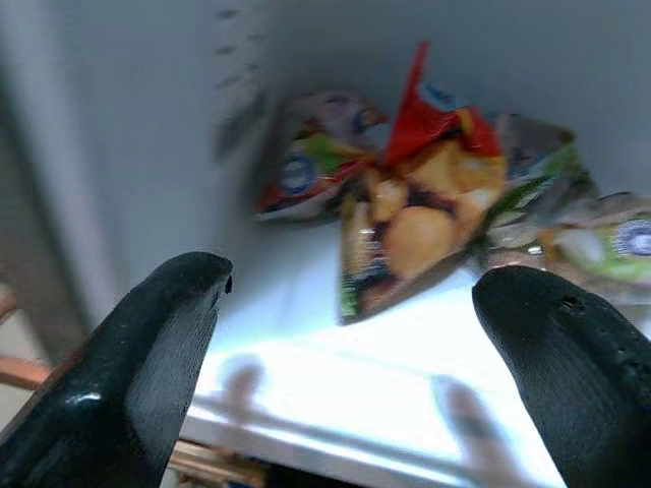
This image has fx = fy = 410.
Operator: Let me know the depth of the surface at (120, 284). Report lengths in millimeters.
Robot: 114
Operator: I want to know how far the surface at (536, 248) is from the camera. Report lengths in millimeters.
Robot: 183
Operator: Which has the lower depth value, the surface at (482, 142) or the surface at (363, 460)?
Robot: surface at (363, 460)
Operator: Say how far the surface at (482, 142) is from the surface at (319, 177). Report lengths in millimeters.
Robot: 76
Operator: Given 90 millimetres, is the surface at (319, 177) nearer the camera than that? Write 1 for yes and 0 for no.
Robot: 0
